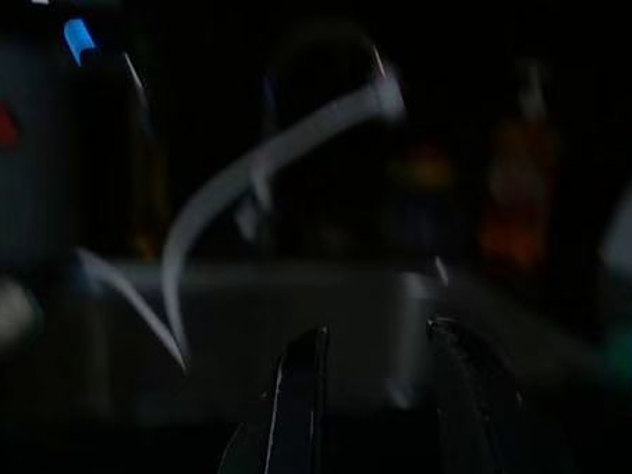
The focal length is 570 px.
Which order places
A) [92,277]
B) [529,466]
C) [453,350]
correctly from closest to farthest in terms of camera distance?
[529,466] → [453,350] → [92,277]

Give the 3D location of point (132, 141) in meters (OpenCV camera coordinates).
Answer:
(-0.224, -0.118, 0.701)

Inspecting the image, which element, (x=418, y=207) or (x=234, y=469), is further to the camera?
(x=418, y=207)

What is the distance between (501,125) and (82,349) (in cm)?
61.4

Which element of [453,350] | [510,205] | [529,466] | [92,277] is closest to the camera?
[529,466]

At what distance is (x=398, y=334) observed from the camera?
2.568 ft

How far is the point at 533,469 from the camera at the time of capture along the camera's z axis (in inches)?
2.62

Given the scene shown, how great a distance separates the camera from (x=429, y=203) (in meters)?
0.82

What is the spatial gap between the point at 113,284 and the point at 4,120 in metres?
0.21

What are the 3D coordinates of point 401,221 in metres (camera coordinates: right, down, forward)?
(0.129, -0.023, 0.841)

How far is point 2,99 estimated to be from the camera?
1.958 feet

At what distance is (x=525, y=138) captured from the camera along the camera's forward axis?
757mm

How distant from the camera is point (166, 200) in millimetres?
740

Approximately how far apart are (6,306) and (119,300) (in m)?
0.22

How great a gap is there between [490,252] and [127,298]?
0.50 m

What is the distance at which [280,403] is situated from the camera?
0.249 feet

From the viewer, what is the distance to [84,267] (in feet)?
2.26

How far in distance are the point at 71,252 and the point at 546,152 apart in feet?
2.05

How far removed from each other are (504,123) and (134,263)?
533 mm

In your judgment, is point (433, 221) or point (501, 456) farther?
point (433, 221)

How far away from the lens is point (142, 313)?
0.68 meters

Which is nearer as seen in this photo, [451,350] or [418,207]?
[451,350]

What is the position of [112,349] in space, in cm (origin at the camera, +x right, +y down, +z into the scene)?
(-24.6, 13.6, 67.9)
